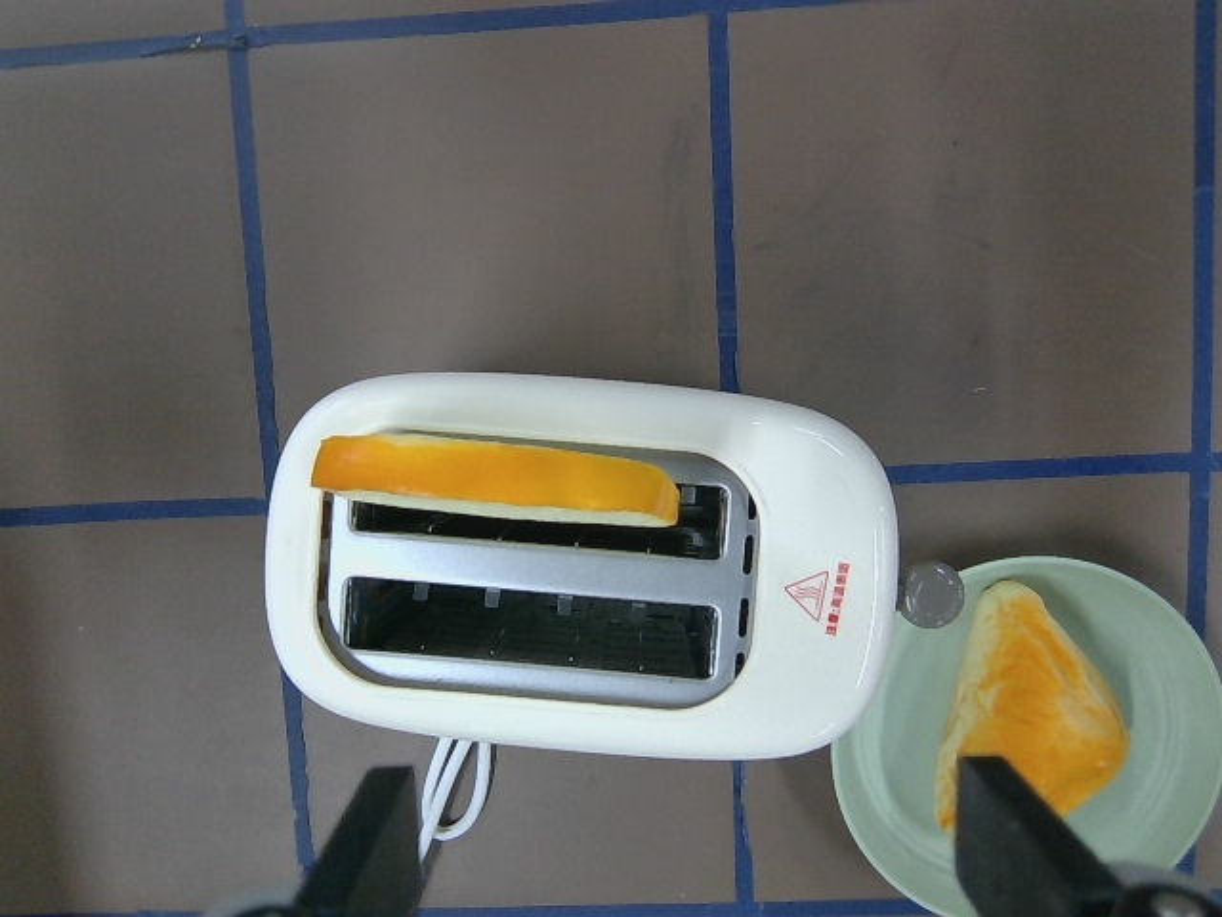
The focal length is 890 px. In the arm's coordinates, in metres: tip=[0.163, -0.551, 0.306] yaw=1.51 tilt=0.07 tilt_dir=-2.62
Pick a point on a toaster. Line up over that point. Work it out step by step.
Toaster: pixel (722, 631)
Where the gripper would land: (668, 602)
Error right in the picture ≈ 0.019 m
Error up in the picture ≈ -0.011 m
Picture right, in the arm's axes = (cos(yaw), sin(yaw)) = (cos(1.51), sin(1.51)) = (0.061, 0.998)
Picture up, in the arm's axes = (-sin(yaw), cos(yaw)) = (-0.998, 0.061)
Move = error right · picture right + error up · picture up = 0.019 · (0.061, 0.998) + (-0.011) · (-0.998, 0.061) = (0.012, 0.018) m
Goal = tip + move = (0.163, -0.551) + (0.012, 0.018) = (0.175, -0.533) m
Length of the move = √(0.012² + 0.018²) = 0.022 m
Lined up to begin with (within 0.02 m)? 0.022 ≥ 0.02, so no
